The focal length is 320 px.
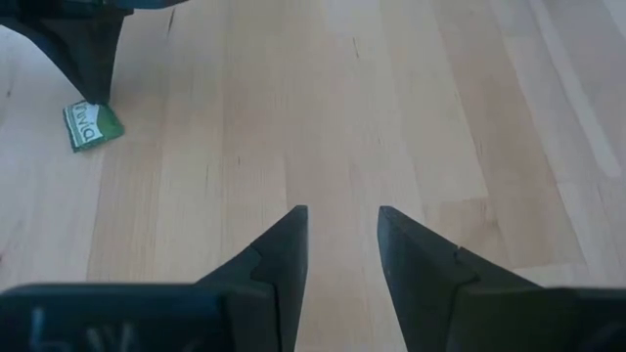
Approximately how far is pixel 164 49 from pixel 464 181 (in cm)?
27.2

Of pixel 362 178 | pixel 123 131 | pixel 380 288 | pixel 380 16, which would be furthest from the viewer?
pixel 380 16

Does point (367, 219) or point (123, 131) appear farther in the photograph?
point (123, 131)

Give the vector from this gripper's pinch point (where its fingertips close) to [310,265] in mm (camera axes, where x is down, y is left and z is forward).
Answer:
(41, 12, 97)

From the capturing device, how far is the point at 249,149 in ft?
0.788

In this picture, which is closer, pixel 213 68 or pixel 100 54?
pixel 100 54

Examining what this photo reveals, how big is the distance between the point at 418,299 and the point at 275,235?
0.040 metres

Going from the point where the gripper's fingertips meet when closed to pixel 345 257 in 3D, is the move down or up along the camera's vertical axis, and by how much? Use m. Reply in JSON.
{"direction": "down", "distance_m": 0.036}

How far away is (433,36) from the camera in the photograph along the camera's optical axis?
0.269 metres

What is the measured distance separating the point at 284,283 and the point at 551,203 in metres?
0.215

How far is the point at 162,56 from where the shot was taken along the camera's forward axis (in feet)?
0.919

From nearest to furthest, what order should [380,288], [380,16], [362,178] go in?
[380,288] < [362,178] < [380,16]

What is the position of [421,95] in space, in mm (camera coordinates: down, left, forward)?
(-61, -85, 248)

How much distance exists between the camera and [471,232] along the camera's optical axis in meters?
0.208

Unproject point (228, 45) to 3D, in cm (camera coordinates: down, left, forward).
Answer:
(-11.3, 7.4, 28.0)

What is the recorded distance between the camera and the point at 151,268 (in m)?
0.211

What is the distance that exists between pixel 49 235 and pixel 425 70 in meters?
0.308

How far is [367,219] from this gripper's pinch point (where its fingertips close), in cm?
11.0

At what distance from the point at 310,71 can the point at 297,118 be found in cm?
4.5

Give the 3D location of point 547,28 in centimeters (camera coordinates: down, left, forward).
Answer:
(-12.2, -19.7, 26.5)

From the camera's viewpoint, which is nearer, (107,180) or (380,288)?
(380,288)

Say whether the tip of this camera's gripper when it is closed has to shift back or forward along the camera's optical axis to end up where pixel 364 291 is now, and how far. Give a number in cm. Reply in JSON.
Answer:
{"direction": "forward", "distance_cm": 8.9}

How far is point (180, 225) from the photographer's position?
22.1cm

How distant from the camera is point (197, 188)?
0.231 metres

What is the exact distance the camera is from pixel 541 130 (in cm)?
23.1

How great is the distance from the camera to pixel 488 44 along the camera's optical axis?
0.860 ft

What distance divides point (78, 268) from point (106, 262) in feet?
0.062
